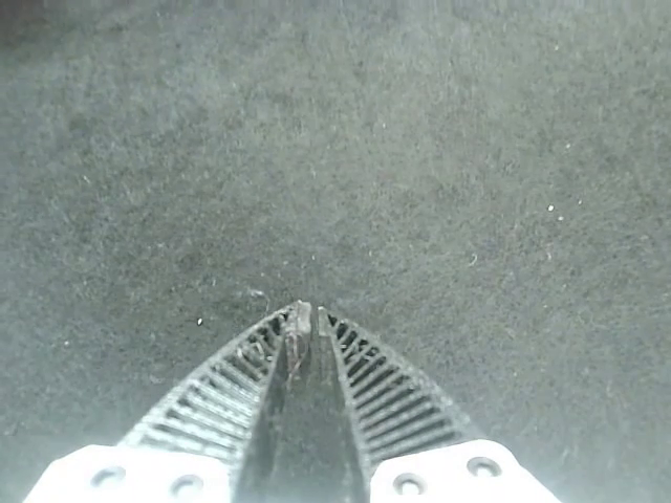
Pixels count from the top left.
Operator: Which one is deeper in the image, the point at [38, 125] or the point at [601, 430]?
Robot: I'd go with the point at [38, 125].
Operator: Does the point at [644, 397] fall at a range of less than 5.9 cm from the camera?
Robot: Nope.
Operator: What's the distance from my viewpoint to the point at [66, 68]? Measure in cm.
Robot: Maybe 17.9 cm.
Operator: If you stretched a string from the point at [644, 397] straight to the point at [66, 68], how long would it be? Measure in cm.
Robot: Roughly 22.5 cm in a straight line.
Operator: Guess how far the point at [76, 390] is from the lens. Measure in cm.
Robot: Roughly 15.2 cm from the viewpoint.
